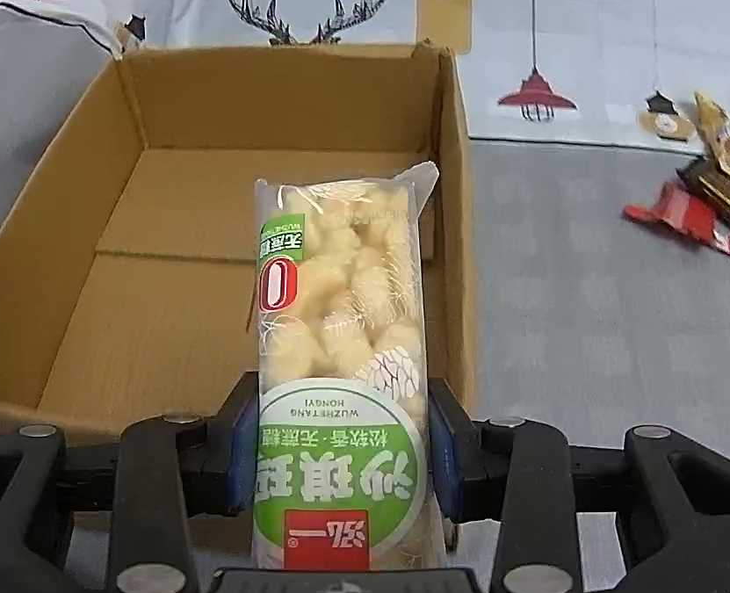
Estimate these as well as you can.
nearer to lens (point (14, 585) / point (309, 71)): point (14, 585)
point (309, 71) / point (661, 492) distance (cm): 48.3
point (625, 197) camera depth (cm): 54.4
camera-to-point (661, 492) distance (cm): 7.6
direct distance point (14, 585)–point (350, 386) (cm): 8.0
